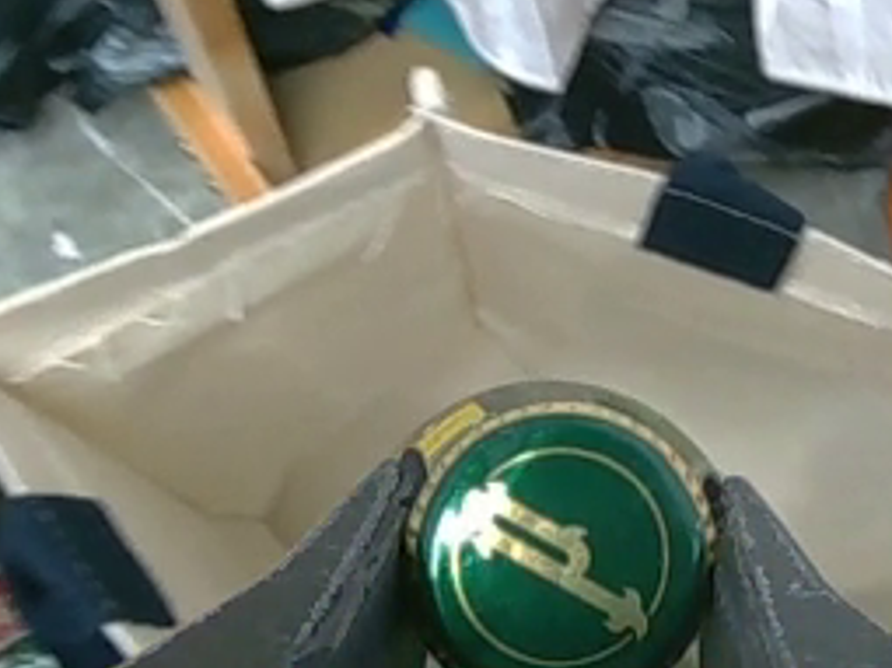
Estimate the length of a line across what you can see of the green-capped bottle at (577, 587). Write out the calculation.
True size ≈ 2.4 cm
Edges: (425, 587), (708, 587)
Apparent size = 708 - 425 = 283 px
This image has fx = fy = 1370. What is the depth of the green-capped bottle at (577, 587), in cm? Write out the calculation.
Distance from the camera = focal length * true size / apparent size = 1370 * 2.4 / 283 = 11.6 cm
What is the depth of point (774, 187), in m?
0.644
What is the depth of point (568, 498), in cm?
12.1
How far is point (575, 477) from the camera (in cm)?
12.2
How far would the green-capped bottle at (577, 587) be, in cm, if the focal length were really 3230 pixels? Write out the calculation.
Distance from the camera = focal length * true size / apparent size = 3230 * 2.4 / 283 = 27.4 cm
